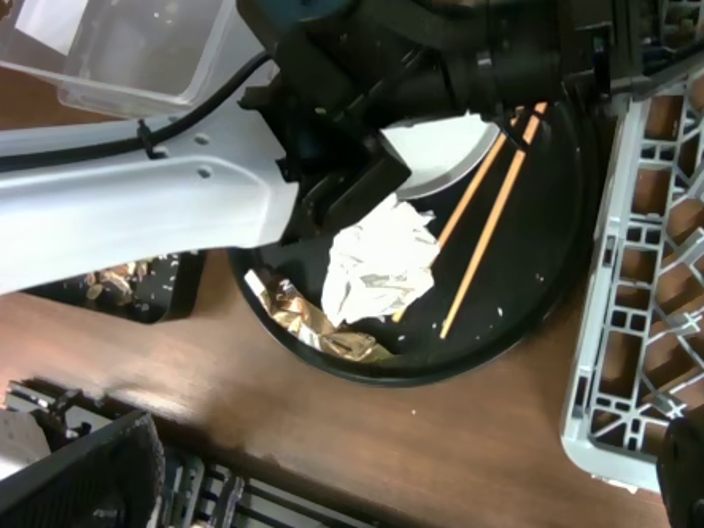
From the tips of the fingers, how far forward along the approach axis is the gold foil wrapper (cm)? 34.4 cm
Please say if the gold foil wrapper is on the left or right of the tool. Left
